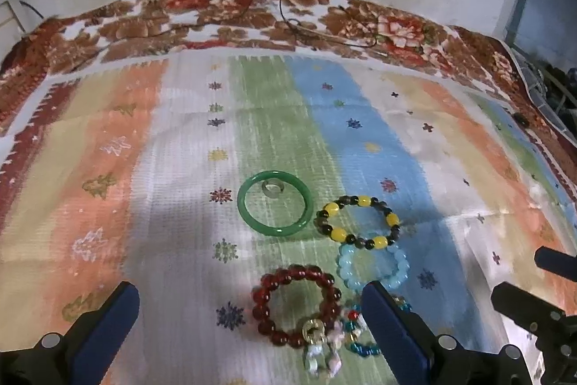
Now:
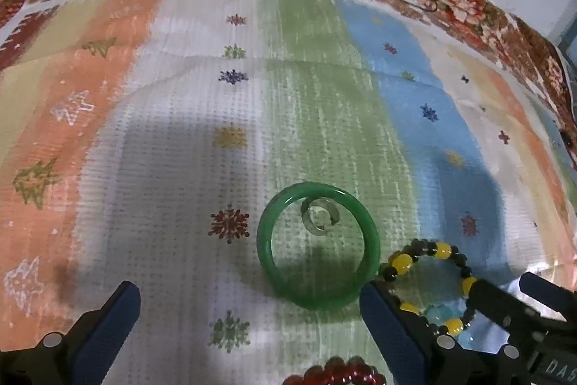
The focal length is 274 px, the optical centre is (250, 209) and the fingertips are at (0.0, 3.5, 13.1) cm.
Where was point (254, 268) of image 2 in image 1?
[236, 217]
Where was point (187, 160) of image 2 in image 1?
[194, 168]
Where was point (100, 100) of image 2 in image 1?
[134, 141]
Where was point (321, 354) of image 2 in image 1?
[283, 261]
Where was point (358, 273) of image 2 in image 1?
[302, 217]
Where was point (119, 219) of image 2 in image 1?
[157, 200]
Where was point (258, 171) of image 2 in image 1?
[235, 170]
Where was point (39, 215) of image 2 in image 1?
[103, 203]
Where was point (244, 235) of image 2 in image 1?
[229, 200]
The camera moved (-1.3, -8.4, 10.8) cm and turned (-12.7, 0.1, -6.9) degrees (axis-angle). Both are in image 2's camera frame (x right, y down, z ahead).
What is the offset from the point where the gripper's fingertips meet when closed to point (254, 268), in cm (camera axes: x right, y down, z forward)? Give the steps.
Same point in image 1: (236, 217)
Lens distortion: small
With the camera's turn undone = (236, 217) rotated by (12.7, -0.1, 6.9) degrees = (238, 154)
Parallax in y = 154 - 268 = -114 px
Pixels from centre = 154 - 209 = -55 px
Depth = (focal length * move down - pixels from centre * move ahead) / parallax = (274 * (-8.4) - (-55) * 10.8) / (-114) = (-2301.6 - (-594)) / (-114) = -1707.6 / (-114) = 15.0 cm
Right of the camera = (x - centre x) * depth / focal length = (254 - 250) * 15.0 / 274 = 0.2 cm
Down from the camera = (y - centre y) * depth / focal length = (268 - 209) * 15.0 / 274 = 3.2 cm
From the fingertips = (right, down, depth) - fingertips = (0.2, 3.2, 15.0) - (0.0, 3.5, 13.1) = (0.2, -0.3, 1.9) cm
Is that point where the fingertips would close? no
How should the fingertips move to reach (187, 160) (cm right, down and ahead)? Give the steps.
Same point in image 1: (194, 168)
Lens distortion: small
With the camera's turn undone = (194, 168) rotated by (12.7, -0.1, 6.9) degrees = (199, 96)
Parallax in y = 96 - 160 = -64 px
Pixels from centre = 96 - 209 = -113 px
Depth = (focal length * move down - pixels from centre * move ahead) / parallax = (274 * (-8.4) - (-113) * 10.8) / (-64) = (-2301.6 - (-1220.4)) / (-64) = -1081.2 / (-64) = 16.9 cm
Right of the camera = (x - centre x) * depth / focal length = (187 - 250) * 16.9 / 274 = -3.9 cm
Down from the camera = (y - centre y) * depth / focal length = (160 - 209) * 16.9 / 274 = -3.0 cm
From the fingertips = (right, down, depth) - fingertips = (-3.9, -3.0, 16.9) - (0.0, 3.5, 13.1) = (-3.9, -6.5, 3.8) cm
Is that point where the fingertips would close? no
